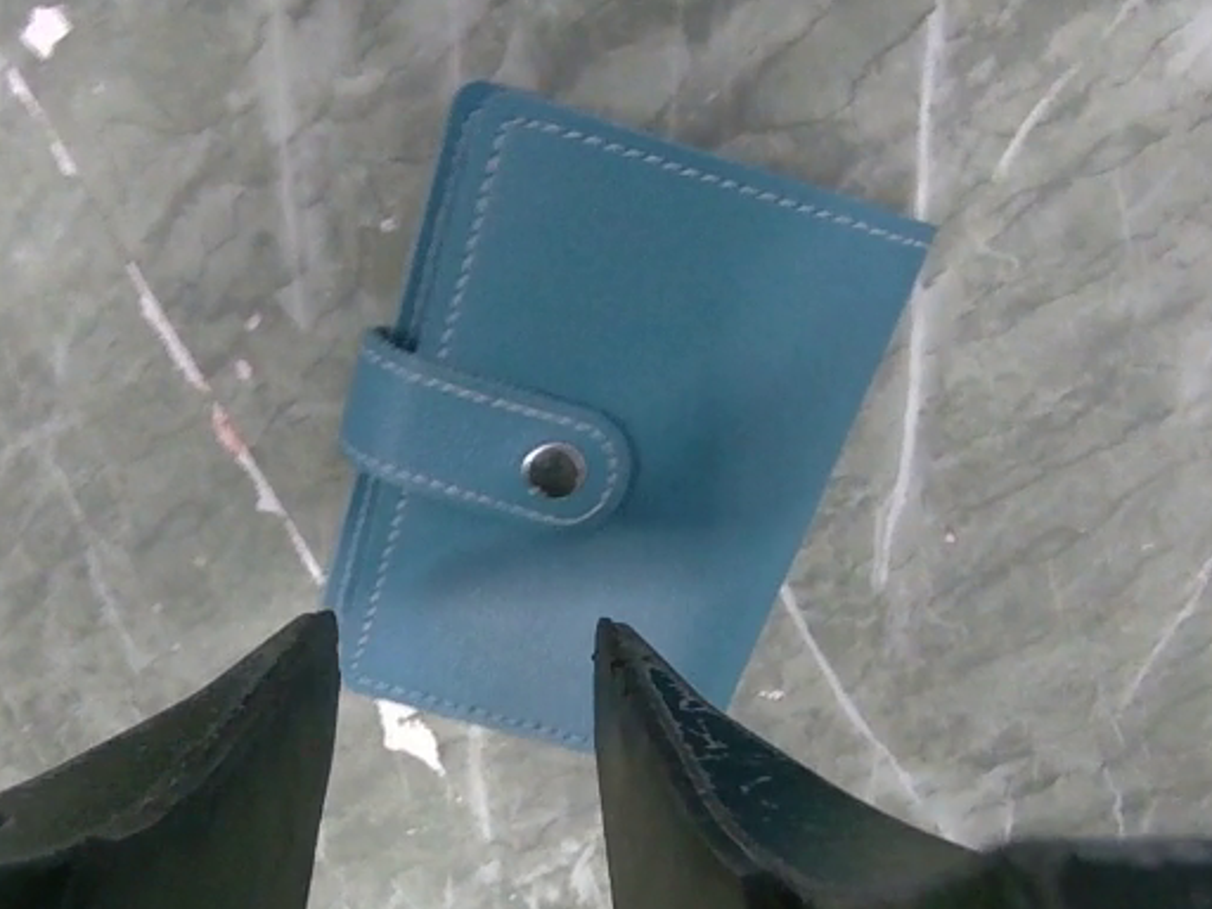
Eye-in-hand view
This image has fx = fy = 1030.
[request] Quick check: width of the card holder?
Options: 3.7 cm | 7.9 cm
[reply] 7.9 cm
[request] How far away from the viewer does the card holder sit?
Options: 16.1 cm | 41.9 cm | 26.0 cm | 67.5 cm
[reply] 16.1 cm
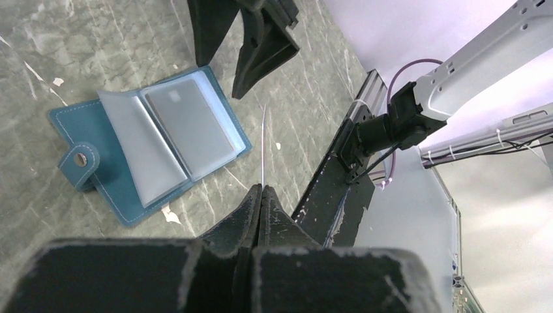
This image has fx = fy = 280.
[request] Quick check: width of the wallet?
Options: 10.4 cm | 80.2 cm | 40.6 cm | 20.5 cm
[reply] 10.4 cm
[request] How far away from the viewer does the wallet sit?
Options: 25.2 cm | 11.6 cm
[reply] 25.2 cm
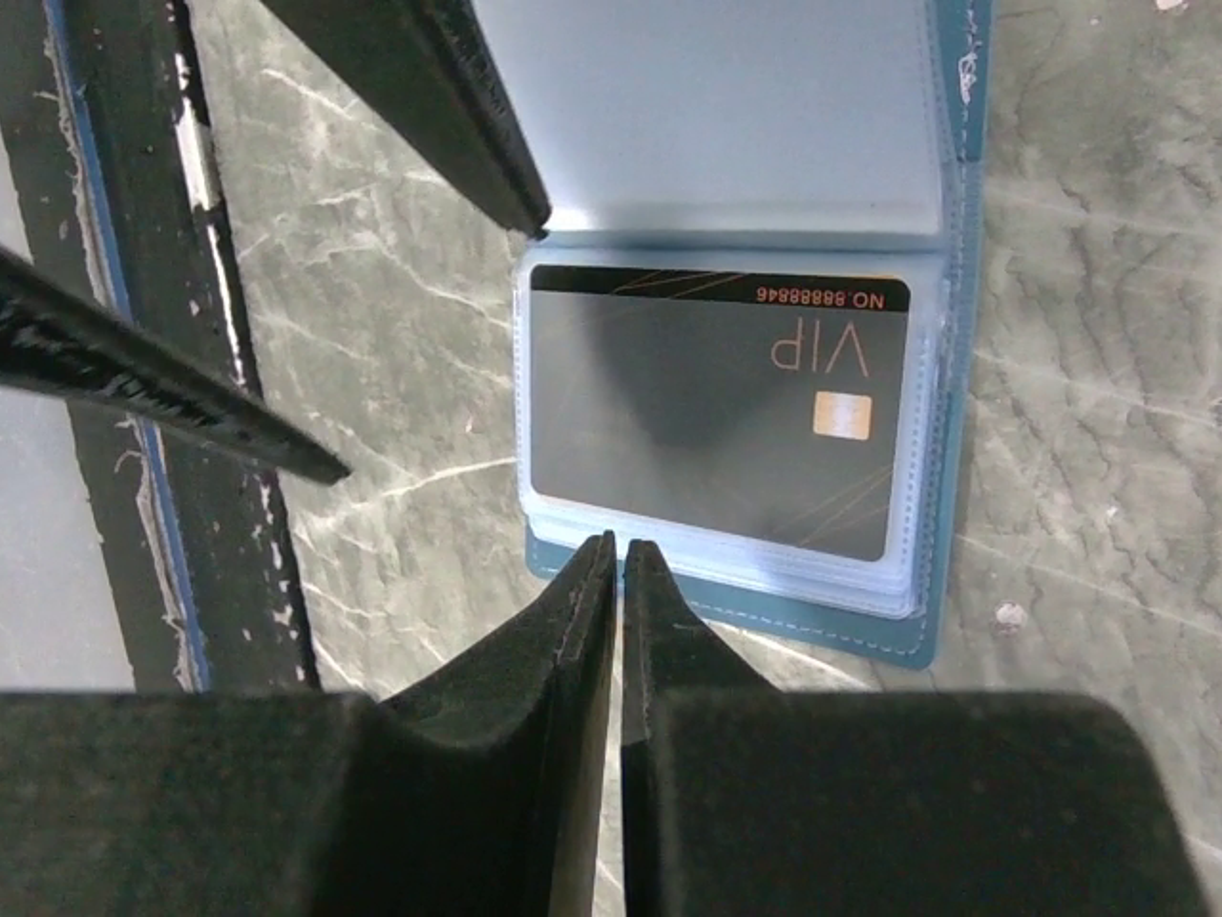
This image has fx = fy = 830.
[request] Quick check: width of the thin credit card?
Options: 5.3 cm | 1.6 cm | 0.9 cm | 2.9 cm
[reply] 5.3 cm
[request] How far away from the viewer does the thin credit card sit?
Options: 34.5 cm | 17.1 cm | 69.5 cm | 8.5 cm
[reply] 17.1 cm
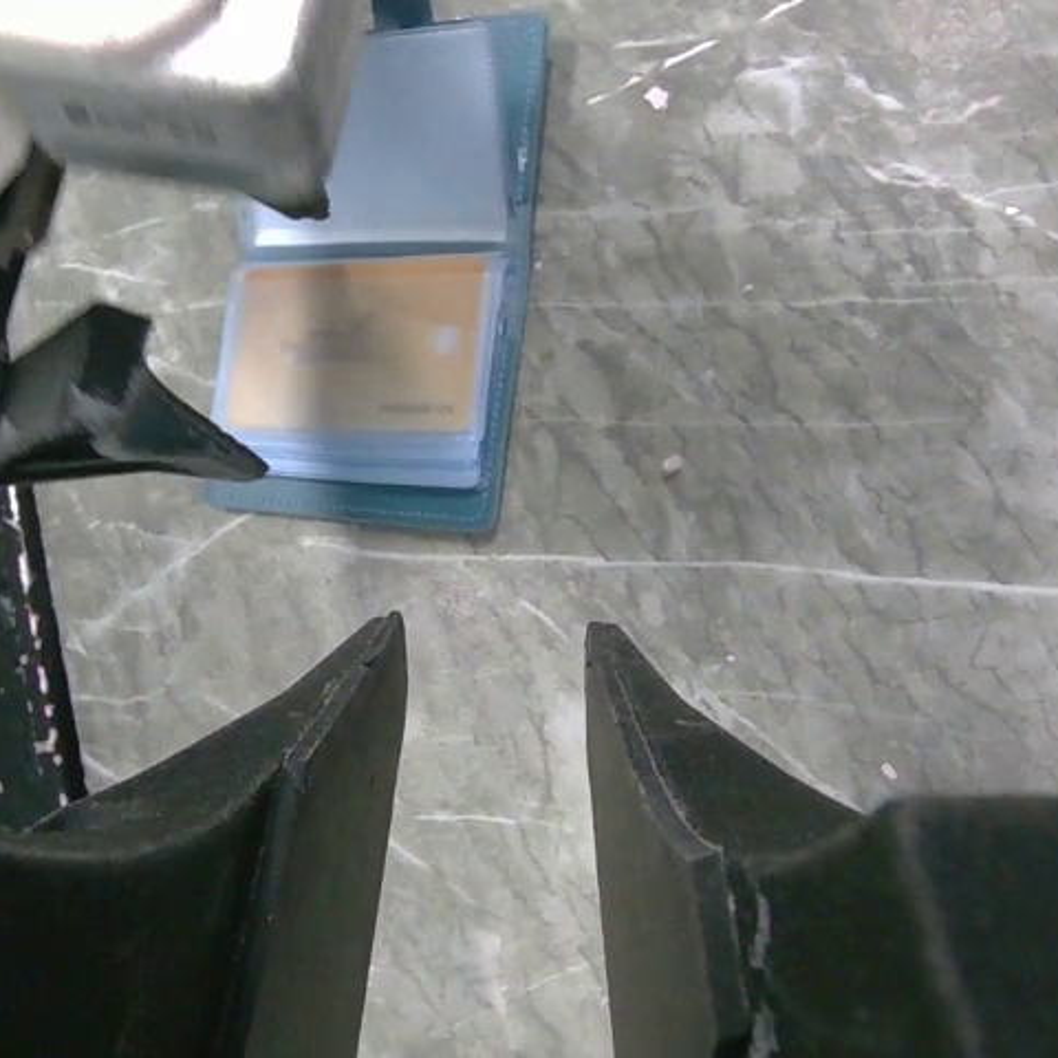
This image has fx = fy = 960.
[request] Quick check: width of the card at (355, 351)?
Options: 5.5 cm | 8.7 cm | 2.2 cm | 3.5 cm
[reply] 5.5 cm
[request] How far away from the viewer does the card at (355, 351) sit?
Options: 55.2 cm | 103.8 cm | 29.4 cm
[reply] 29.4 cm
